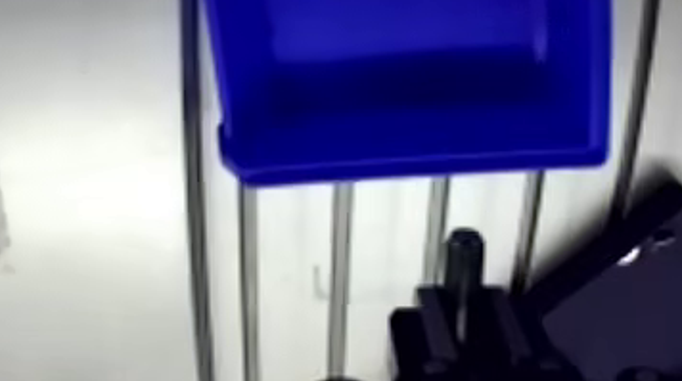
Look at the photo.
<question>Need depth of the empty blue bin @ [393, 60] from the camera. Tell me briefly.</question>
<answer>I'd say 353 millimetres.</answer>
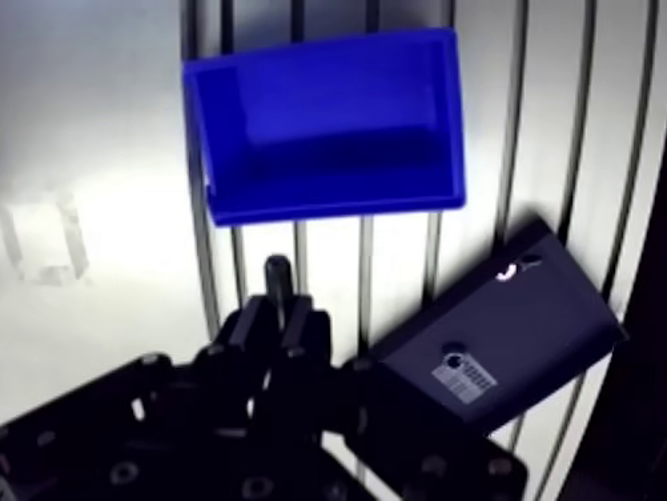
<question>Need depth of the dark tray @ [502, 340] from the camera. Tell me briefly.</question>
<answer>I'd say 398 millimetres.</answer>
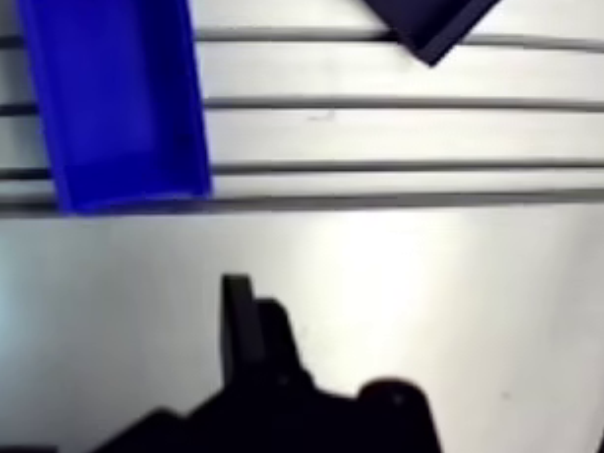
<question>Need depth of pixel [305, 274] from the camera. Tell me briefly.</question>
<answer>I'd say 594 millimetres.</answer>
